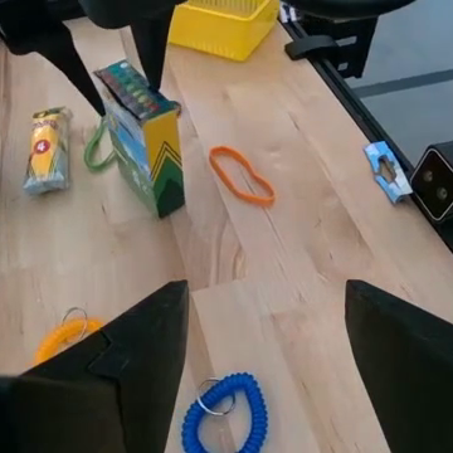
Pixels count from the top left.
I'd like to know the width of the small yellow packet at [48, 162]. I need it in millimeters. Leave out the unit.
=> 30
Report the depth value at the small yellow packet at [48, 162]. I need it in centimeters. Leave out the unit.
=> 33.9
